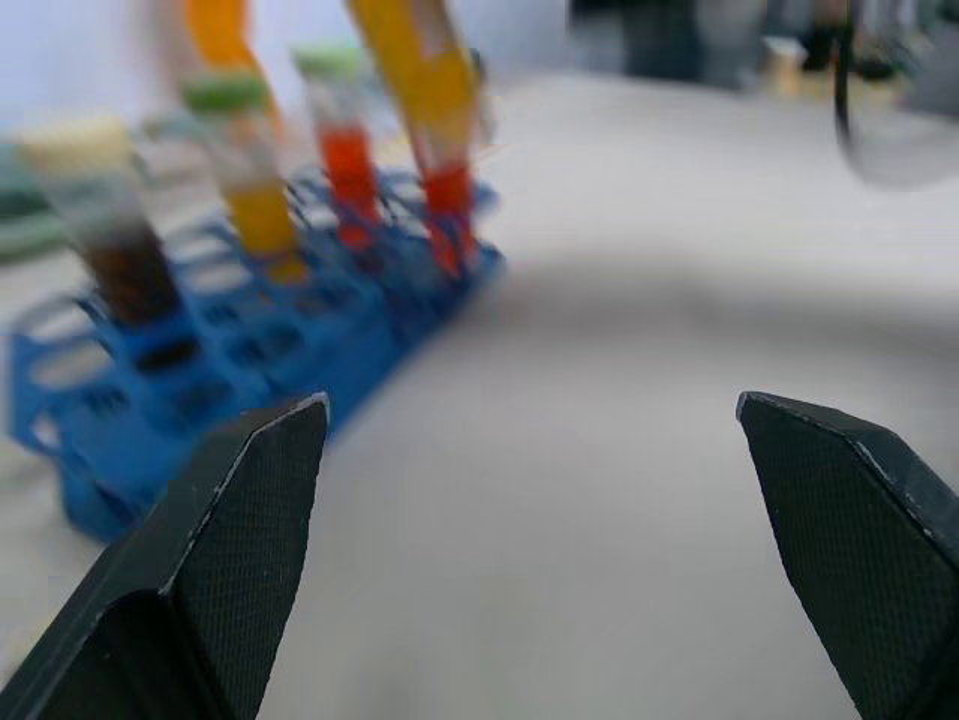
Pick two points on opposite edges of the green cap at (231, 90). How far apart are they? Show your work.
Actual span ≈ 3.3 cm
Edges: (183, 95), (267, 88)
Span in pixels = √((267 − 183)² + (95 − 88)²) = 84 px
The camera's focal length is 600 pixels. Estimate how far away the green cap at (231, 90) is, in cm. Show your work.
Depth = focal length × actual span ÷ span in pixels = 600 × 3.3 ÷ 84 = 23.6 cm
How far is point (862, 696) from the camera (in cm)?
7.0
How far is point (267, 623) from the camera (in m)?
0.074
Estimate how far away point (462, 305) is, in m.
0.320
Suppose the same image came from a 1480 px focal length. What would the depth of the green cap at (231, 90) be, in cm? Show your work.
Depth = focal length × actual span ÷ span in pixels = 1480 × 3.3 ÷ 84 = 58.1 cm
